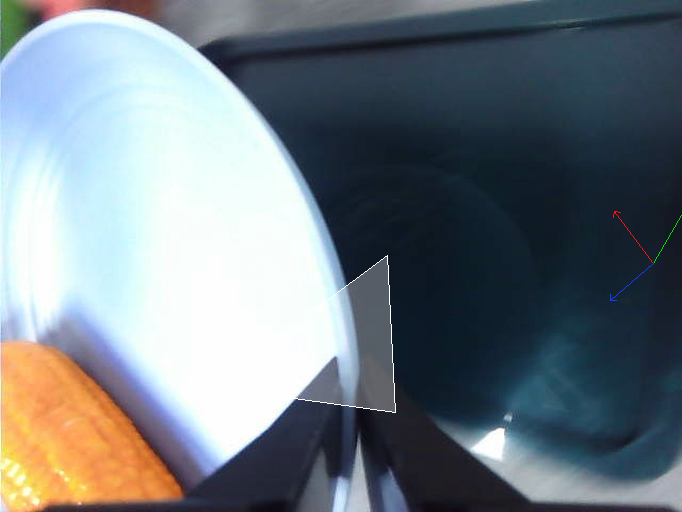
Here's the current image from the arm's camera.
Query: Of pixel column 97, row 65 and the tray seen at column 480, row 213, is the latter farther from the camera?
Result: Yes.
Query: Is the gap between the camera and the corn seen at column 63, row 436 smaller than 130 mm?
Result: No.
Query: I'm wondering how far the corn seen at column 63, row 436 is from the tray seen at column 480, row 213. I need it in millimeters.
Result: 172 mm.
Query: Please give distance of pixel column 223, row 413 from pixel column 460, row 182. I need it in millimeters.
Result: 126 mm.
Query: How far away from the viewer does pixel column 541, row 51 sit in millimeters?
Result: 183 mm.
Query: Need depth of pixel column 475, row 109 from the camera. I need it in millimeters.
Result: 195 mm.
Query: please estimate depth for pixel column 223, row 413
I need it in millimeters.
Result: 166 mm.
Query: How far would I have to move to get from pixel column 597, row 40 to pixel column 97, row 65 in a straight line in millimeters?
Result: 176 mm.
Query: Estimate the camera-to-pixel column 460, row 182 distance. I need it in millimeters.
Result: 197 mm.
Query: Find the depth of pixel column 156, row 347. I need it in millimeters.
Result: 185 mm.
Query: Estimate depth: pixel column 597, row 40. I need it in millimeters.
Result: 173 mm.
